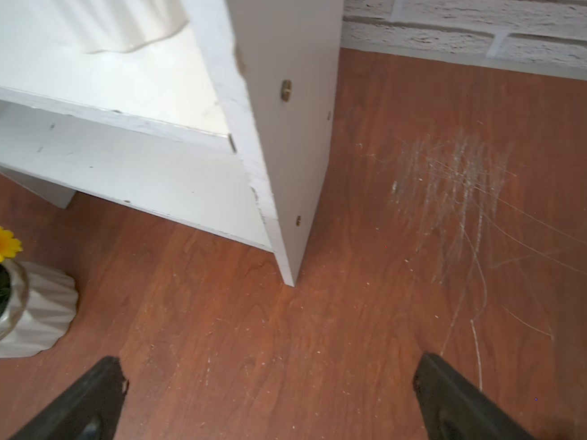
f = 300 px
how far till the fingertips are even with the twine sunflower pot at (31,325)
~14.8 centimetres
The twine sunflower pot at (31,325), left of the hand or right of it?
left
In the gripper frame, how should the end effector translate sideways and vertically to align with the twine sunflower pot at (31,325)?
23.9 centimetres to the left; 14.2 centimetres down
